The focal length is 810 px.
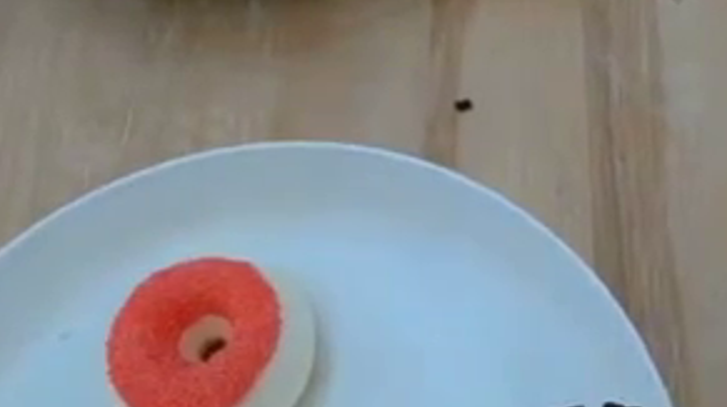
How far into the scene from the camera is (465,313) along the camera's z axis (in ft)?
0.681

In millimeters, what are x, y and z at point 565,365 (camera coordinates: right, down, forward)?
(49, 40, 191)

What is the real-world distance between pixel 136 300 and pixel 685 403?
13.8cm

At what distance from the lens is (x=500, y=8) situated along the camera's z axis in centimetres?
26.7

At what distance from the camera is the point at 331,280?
0.720 ft

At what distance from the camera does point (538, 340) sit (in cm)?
19.6

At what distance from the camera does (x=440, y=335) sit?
0.208 meters

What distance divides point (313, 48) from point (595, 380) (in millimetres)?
145

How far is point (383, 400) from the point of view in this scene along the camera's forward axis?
20.2 cm

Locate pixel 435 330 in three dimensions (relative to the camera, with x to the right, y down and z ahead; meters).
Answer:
(0.019, 0.033, 0.209)

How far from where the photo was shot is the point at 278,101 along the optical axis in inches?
10.43

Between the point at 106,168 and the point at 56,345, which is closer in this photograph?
the point at 56,345

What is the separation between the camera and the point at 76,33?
0.297 m

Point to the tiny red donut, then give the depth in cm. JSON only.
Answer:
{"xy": [208, 348], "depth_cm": 21.0}

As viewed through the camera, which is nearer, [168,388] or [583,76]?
[168,388]

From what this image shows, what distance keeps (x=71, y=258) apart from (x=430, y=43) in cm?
12.3

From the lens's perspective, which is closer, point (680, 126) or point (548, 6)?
point (680, 126)
